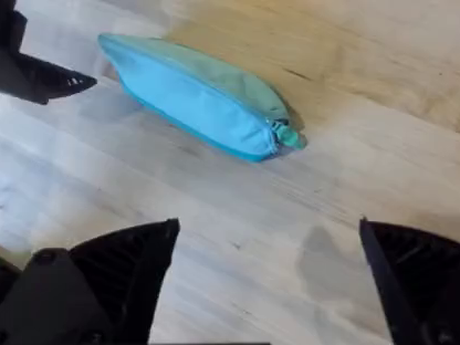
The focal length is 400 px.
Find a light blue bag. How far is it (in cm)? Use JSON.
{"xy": [208, 95], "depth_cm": 40.5}
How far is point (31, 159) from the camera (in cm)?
56.2
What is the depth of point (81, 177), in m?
0.54
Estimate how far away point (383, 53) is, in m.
0.45
